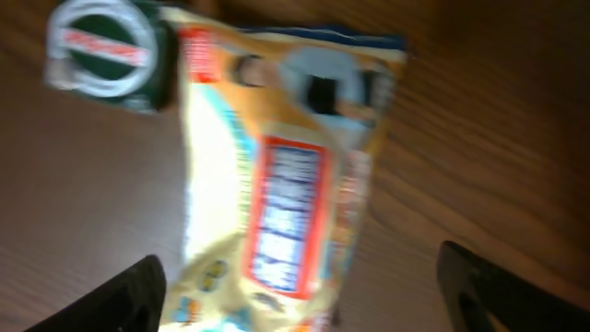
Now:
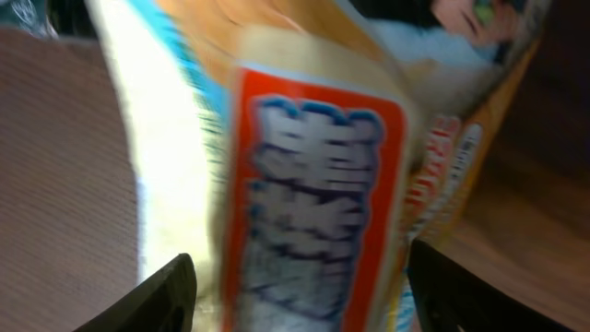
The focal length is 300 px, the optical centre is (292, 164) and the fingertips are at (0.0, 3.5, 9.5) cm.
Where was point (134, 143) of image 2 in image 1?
[191, 166]
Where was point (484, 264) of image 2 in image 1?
[374, 230]
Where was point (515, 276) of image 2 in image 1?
[389, 236]
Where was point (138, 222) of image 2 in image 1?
[184, 215]
